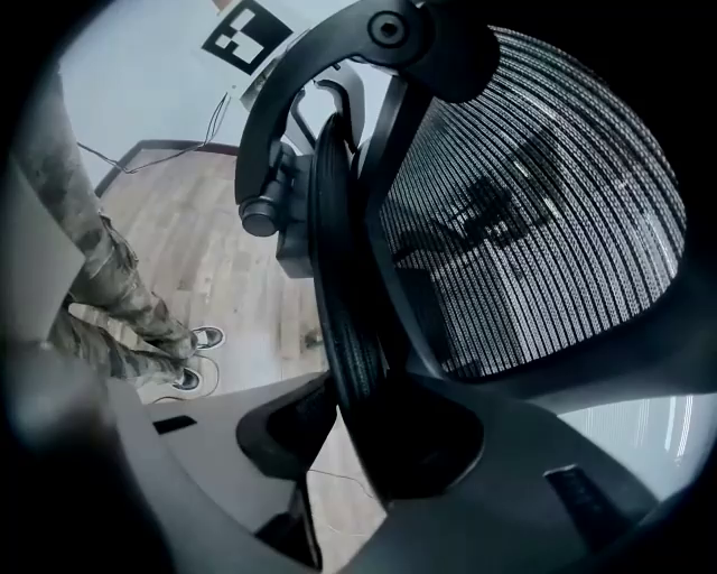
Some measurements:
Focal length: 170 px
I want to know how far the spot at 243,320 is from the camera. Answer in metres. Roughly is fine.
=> 0.78
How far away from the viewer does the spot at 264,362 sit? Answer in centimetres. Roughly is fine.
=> 75
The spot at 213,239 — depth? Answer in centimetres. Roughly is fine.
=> 83
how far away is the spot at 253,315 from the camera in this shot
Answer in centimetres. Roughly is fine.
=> 81
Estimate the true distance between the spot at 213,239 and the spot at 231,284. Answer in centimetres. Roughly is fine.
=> 34
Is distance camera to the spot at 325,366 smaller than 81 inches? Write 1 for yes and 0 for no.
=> 1
